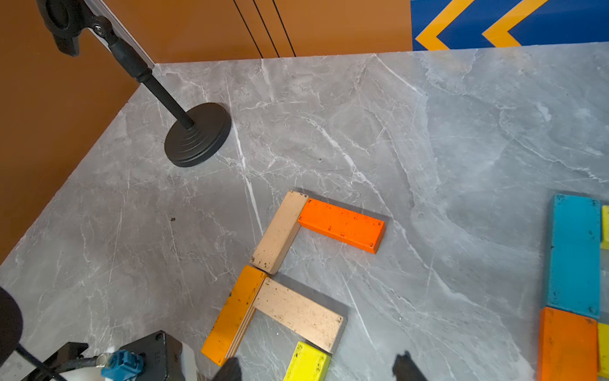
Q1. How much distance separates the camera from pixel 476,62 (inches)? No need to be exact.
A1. Roughly 14 in from the viewpoint.

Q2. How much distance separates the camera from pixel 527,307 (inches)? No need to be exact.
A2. Roughly 8 in from the viewpoint.

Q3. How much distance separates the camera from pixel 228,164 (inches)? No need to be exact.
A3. Roughly 17 in from the viewpoint.

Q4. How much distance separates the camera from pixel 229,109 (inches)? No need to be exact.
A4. Roughly 19 in from the viewpoint.

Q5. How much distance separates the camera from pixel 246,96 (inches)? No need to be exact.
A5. Roughly 19 in from the viewpoint.

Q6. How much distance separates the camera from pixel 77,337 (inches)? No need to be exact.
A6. Roughly 14 in from the viewpoint.

